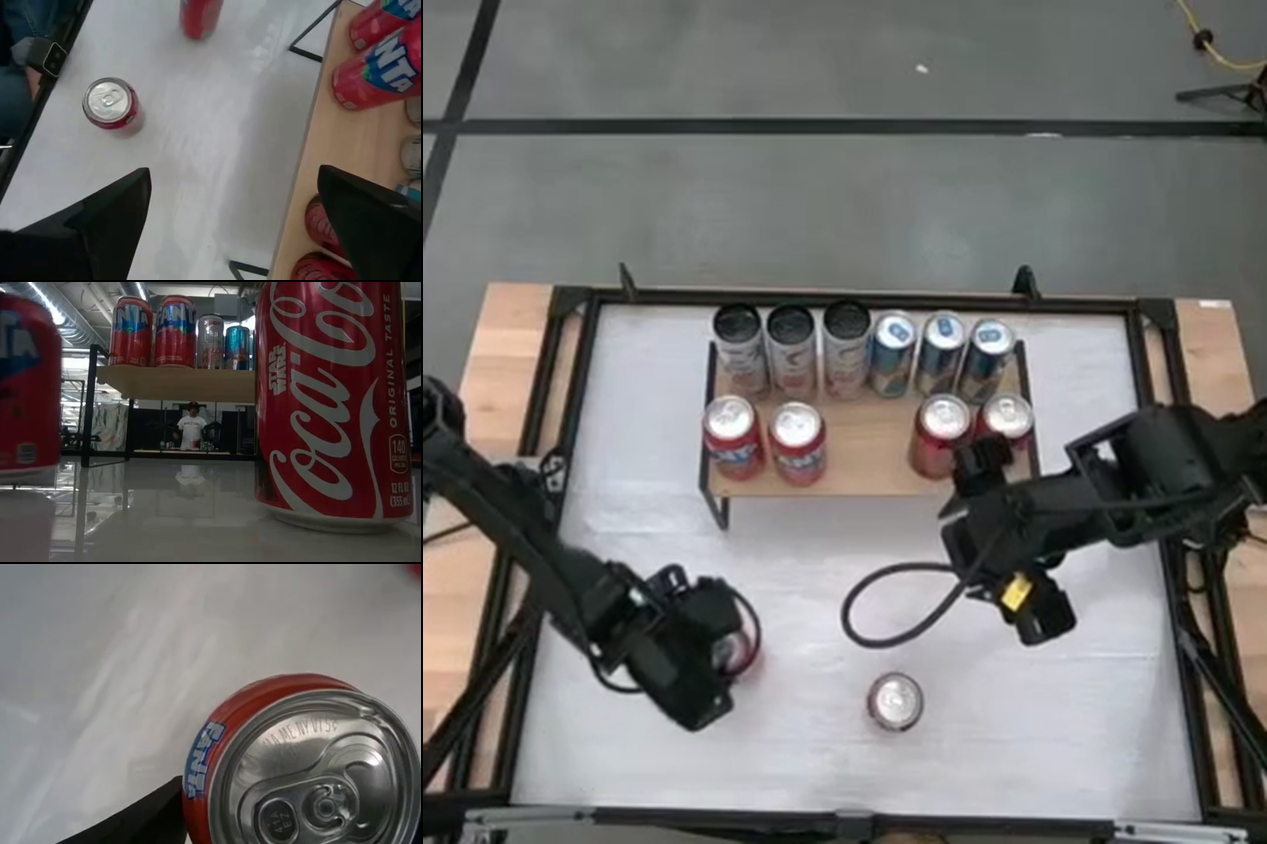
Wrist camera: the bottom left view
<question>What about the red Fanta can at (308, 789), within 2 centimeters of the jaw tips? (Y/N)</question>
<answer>N</answer>
